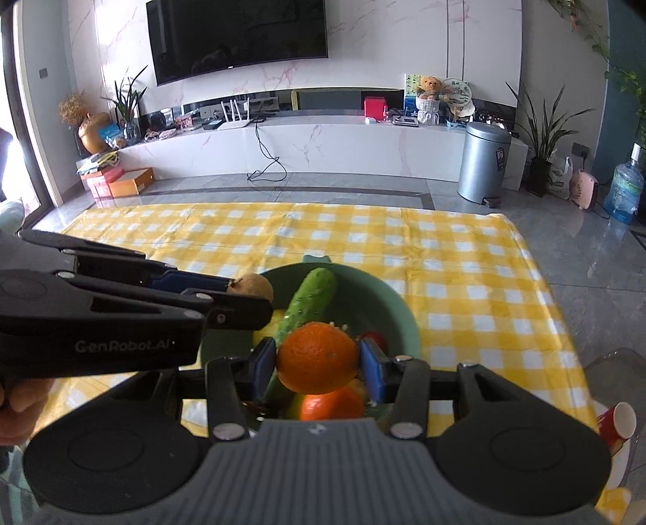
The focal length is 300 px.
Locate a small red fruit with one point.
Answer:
(376,338)

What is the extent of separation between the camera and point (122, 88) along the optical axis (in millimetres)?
1666

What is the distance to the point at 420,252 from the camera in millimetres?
463

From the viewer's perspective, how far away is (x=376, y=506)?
36mm

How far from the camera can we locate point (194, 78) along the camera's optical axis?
165.9 cm

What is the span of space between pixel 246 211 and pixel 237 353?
0.372 m

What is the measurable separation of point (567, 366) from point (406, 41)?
5.949 ft

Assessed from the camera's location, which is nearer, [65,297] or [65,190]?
[65,297]

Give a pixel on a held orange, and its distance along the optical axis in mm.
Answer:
(317, 357), 125 mm

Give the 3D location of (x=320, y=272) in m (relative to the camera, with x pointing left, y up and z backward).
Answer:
(-0.002, -0.001, -0.303)

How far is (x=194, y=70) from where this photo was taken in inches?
60.73

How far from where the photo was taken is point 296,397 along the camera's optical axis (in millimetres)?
233

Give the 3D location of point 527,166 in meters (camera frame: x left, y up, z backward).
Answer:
(-1.316, 0.664, -1.489)

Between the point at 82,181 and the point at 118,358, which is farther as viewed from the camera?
the point at 82,181

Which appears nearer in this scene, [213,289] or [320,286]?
[213,289]

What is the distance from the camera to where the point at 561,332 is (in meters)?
0.311

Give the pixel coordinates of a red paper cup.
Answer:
(616,422)

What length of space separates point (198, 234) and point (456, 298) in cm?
46.1

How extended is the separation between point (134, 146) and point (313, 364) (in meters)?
2.367

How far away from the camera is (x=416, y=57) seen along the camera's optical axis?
4.536 feet

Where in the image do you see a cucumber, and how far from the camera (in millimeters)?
[310, 298], 275 millimeters

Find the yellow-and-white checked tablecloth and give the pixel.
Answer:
[444, 259]
